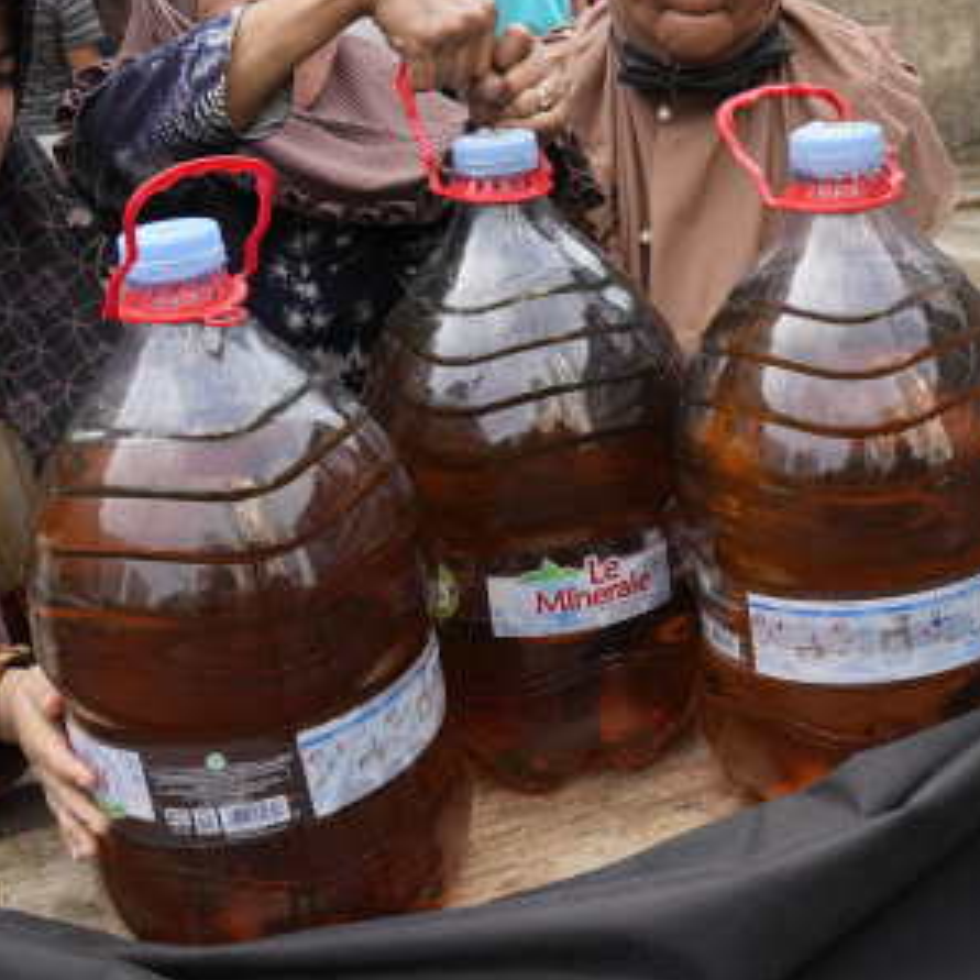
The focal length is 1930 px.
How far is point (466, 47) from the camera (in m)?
1.117
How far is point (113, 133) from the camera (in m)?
1.326
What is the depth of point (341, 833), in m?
0.971
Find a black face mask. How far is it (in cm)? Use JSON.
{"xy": [707, 74], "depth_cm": 168.9}
